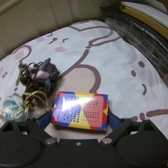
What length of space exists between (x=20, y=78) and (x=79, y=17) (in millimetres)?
357

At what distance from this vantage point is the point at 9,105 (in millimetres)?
146

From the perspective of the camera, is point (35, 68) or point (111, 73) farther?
point (111, 73)

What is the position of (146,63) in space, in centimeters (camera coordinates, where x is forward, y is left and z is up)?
(21.2, -16.7, 5.7)

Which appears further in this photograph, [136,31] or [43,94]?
[136,31]

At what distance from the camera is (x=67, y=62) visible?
234 mm

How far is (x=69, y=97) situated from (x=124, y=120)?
0.083 metres

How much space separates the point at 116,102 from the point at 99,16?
0.401 m

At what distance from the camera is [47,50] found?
279 millimetres

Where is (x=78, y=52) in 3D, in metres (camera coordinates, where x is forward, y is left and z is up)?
(0.249, 0.013, 0.084)

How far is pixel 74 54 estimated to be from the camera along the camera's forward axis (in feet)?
0.809

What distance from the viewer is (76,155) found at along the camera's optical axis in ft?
0.139

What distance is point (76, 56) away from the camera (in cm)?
24.3

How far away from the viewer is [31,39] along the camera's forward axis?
0.346m

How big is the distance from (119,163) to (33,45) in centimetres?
39.7

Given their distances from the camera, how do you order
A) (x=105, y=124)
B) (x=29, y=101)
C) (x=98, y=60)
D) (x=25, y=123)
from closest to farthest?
1. (x=25, y=123)
2. (x=105, y=124)
3. (x=29, y=101)
4. (x=98, y=60)

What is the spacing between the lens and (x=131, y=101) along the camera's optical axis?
0.163 m

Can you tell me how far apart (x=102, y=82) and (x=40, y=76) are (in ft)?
0.397

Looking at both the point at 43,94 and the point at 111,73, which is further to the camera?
the point at 111,73

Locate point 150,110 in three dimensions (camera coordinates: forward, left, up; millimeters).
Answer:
(148, -128, -49)

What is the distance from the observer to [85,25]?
1.105ft

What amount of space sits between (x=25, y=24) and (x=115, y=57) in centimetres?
36.6

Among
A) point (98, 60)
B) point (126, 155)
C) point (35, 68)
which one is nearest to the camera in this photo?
point (126, 155)
